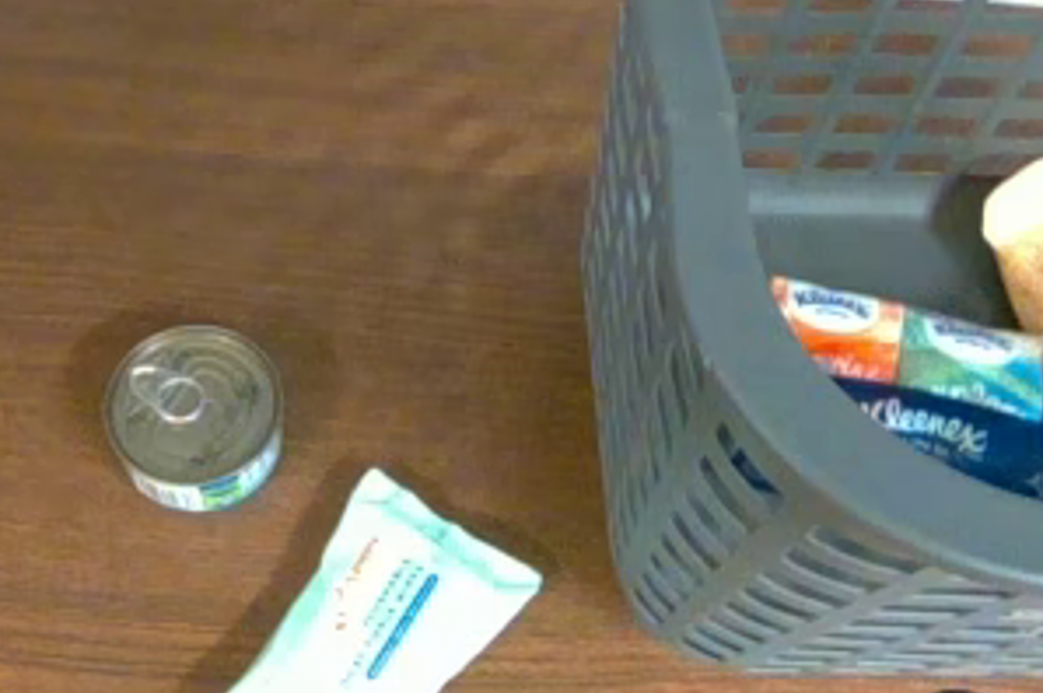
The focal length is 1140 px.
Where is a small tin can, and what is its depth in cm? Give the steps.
Position in the image: (194, 397)
Edges: (194, 327), (194, 509)
Size in the image = 509 - 327 = 182 px
Physical size ≈ 7.9 cm
Distance = focal length · physical size / size in the image = 1140 · 7.9 / 182 = 49.5 cm
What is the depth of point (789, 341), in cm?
22.3
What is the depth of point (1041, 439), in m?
0.416
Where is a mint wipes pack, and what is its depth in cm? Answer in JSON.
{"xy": [411, 600], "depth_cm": 44.9}
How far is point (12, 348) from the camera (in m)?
0.532
